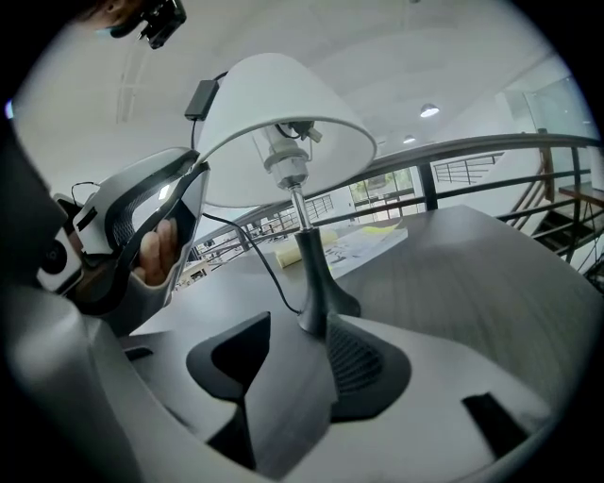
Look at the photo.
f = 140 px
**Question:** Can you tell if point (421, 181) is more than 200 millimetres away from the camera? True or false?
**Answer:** true

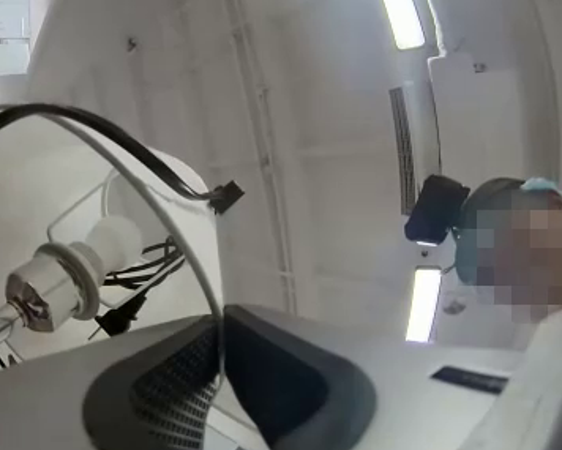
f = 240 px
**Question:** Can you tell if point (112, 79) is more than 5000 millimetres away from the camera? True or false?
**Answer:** false

